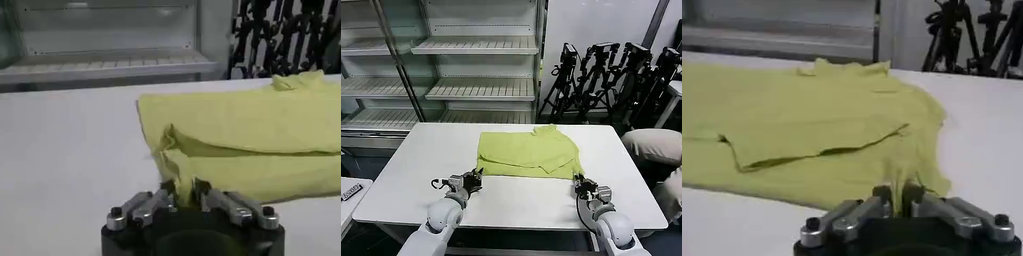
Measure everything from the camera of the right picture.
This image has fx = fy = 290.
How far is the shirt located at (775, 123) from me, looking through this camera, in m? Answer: 0.331
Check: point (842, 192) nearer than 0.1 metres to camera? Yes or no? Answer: No
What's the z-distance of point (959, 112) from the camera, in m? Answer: 0.364
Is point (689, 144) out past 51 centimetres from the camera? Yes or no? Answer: No
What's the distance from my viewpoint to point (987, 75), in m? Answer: 1.008
